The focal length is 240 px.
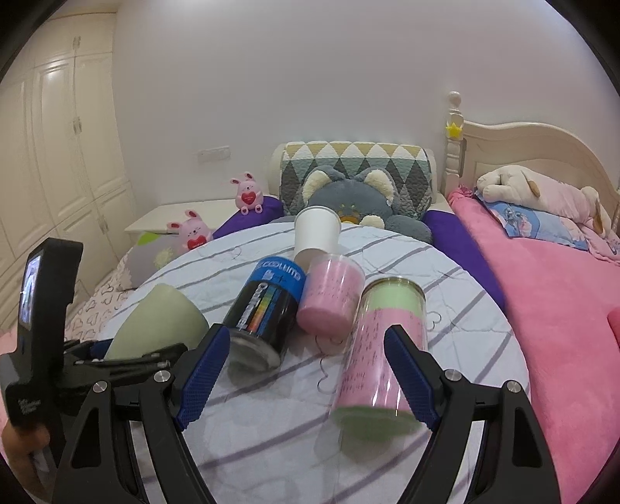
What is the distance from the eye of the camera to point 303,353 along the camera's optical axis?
0.726ft

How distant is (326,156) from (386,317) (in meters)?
0.915

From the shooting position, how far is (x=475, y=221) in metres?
0.725

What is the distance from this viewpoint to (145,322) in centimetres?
16.6

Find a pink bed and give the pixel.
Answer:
(562, 310)

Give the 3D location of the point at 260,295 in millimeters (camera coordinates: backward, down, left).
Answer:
(-209, 27, 41)

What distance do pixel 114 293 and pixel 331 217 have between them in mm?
1248

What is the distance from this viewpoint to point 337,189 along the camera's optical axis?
839 mm

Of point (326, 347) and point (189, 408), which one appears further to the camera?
point (326, 347)

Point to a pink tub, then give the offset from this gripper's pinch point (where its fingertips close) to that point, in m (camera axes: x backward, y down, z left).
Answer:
(333, 299), offset (-0.086, -0.006, -0.024)

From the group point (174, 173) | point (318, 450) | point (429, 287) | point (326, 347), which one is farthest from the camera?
point (174, 173)

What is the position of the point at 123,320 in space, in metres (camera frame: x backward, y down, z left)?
(-0.257, 0.077, 0.256)

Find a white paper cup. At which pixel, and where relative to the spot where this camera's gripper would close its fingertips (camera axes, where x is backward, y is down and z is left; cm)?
(316, 233), offset (-18.0, -7.8, -1.2)

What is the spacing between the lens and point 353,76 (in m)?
0.802

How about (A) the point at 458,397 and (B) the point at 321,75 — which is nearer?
(A) the point at 458,397

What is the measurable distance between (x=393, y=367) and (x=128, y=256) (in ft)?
4.513

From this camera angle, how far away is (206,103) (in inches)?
39.69

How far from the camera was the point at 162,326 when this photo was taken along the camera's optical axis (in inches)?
6.69

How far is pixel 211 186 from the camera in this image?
133.3cm

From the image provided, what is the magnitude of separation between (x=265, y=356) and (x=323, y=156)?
3.073ft
